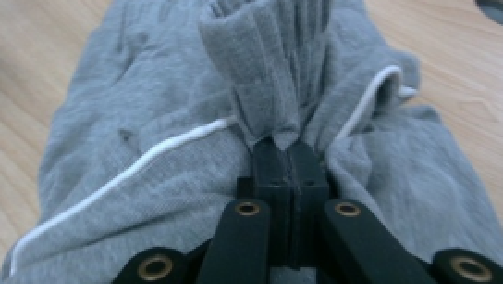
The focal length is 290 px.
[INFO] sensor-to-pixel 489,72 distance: 7 in
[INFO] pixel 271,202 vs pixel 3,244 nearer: pixel 271,202
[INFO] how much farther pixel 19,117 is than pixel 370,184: 2 in
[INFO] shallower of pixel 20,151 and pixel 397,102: pixel 397,102
